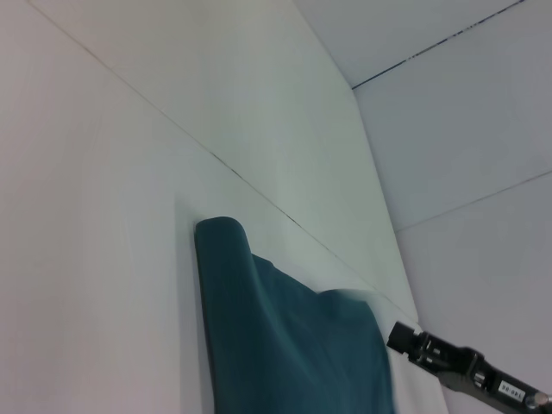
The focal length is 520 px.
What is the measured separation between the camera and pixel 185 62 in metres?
0.49

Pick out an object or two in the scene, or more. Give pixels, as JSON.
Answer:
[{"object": "shirt", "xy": [285, 344]}]

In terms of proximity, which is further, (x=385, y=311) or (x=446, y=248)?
(x=446, y=248)

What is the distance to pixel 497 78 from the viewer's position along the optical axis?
1.02 metres

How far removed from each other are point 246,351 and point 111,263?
10.4cm

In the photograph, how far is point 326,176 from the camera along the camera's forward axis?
0.76 meters

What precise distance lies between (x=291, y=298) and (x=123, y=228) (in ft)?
0.63

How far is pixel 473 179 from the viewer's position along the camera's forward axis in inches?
38.26

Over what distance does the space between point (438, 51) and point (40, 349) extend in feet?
3.51

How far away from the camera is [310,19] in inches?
40.63

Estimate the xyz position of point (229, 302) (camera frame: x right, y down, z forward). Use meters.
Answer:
(-0.027, 0.062, 0.355)

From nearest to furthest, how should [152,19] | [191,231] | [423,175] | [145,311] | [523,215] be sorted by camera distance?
[145,311] < [191,231] < [152,19] < [523,215] < [423,175]

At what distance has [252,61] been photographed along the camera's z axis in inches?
26.19

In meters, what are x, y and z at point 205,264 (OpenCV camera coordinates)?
(-0.046, 0.038, 0.373)

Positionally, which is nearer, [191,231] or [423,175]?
[191,231]

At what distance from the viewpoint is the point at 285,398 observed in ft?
1.07

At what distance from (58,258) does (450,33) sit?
3.425 ft

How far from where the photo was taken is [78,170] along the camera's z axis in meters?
0.31
